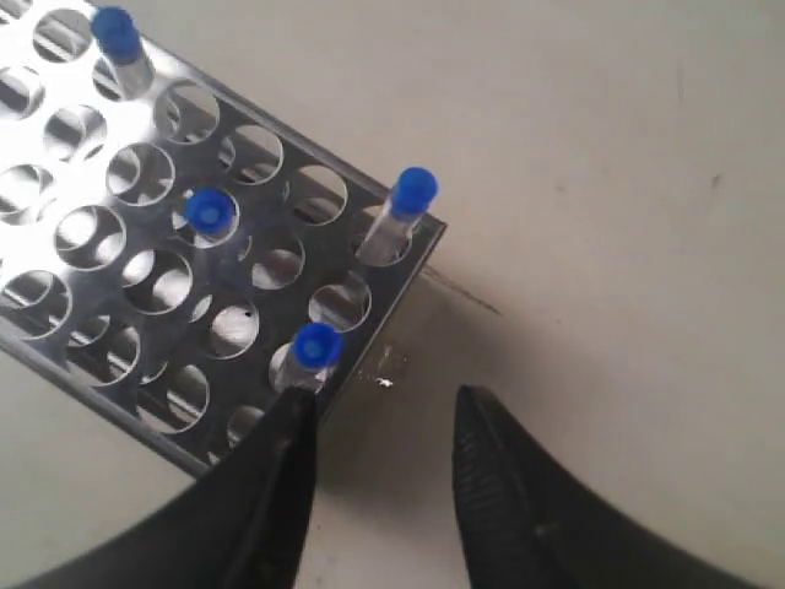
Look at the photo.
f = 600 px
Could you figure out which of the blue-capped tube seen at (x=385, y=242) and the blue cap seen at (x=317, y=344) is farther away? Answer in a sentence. The blue-capped tube is deeper.
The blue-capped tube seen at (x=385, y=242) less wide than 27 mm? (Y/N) Y
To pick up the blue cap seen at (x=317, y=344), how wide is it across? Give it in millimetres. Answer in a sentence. I'd estimate 12 mm.
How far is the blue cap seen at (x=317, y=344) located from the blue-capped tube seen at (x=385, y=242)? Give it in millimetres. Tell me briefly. Roughly 56 mm in a straight line.
